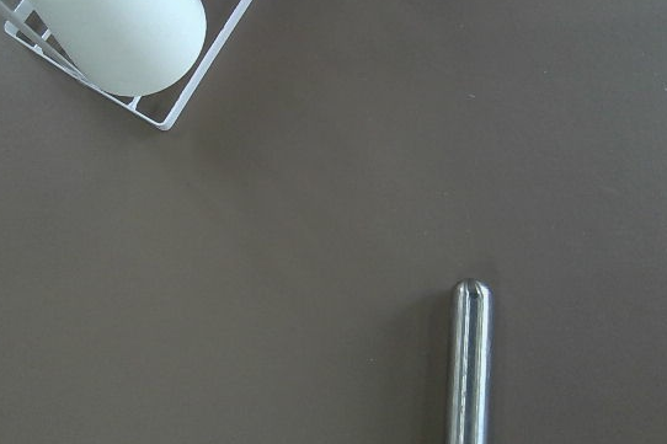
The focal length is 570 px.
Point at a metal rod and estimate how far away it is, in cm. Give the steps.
Position in the image: (470, 311)
Edge pixels: (450, 376), (489, 378)
Size in pixels = sqrt((489 - 450)**2 + (378 - 376)**2) = 39 px
True size ~ 2.2 cm
Depth = focal length * true size / size in pixels = 570 * 2.2 / 39 = 32.2 cm
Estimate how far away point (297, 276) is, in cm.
36.5
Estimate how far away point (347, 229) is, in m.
0.368
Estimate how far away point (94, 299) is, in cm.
36.8
